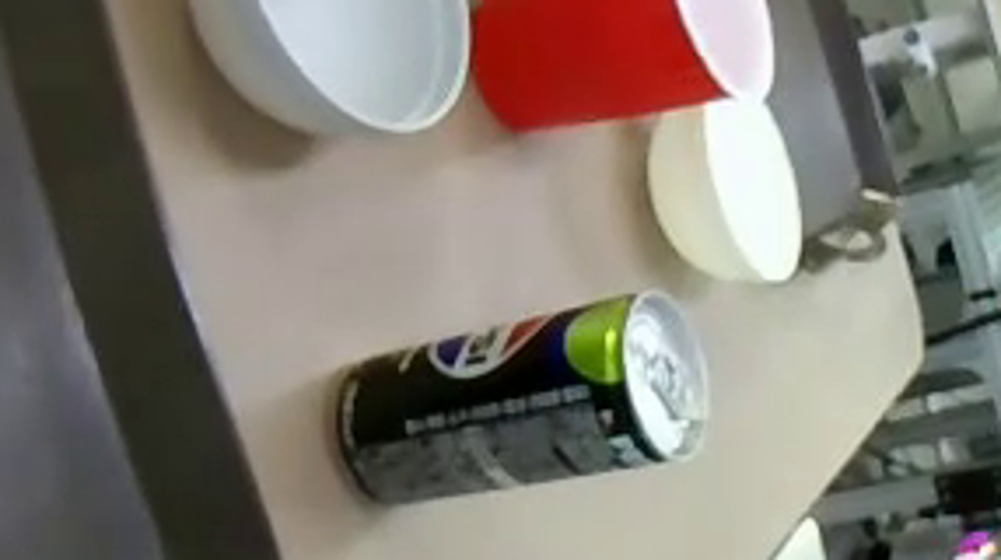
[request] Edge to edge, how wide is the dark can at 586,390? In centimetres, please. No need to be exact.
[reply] 5 cm
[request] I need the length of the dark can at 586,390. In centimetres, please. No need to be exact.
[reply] around 13 cm
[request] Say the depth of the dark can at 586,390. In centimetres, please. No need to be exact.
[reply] Roughly 38 cm.
